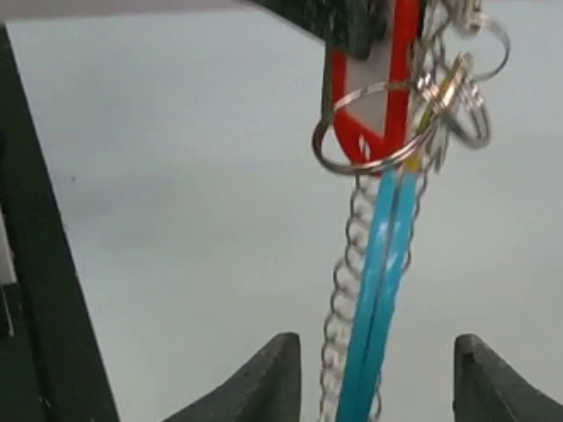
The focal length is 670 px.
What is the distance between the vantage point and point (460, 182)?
0.602 meters

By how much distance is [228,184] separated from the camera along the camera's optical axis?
0.561 meters

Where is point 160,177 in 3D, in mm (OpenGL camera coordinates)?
(-94, 25, -556)

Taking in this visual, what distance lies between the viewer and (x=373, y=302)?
0.108m

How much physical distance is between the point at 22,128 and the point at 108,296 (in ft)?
0.607

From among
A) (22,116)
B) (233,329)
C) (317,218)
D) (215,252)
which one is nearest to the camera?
(233,329)

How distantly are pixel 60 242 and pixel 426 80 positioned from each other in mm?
423

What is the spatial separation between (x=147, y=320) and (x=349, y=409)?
0.362m

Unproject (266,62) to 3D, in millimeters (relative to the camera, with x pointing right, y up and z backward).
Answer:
(-13, 146, -685)

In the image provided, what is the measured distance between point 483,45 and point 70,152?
1.578 ft

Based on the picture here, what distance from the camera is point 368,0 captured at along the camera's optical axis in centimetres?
12.3

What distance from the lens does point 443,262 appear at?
20.89 inches

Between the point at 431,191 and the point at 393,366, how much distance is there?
0.191 meters

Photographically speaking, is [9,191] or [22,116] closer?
[9,191]

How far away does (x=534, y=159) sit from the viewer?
0.643 m

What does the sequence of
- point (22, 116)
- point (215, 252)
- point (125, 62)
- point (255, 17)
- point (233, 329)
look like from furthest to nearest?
point (255, 17), point (125, 62), point (22, 116), point (215, 252), point (233, 329)

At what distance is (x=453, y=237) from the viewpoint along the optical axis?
55.2 cm

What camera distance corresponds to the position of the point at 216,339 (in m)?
0.457

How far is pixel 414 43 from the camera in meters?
0.123

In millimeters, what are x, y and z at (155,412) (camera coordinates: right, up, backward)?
(-77, -125, -416)

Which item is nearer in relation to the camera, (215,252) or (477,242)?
(215,252)

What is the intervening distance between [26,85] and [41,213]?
15.0 centimetres

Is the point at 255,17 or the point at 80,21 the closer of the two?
the point at 80,21
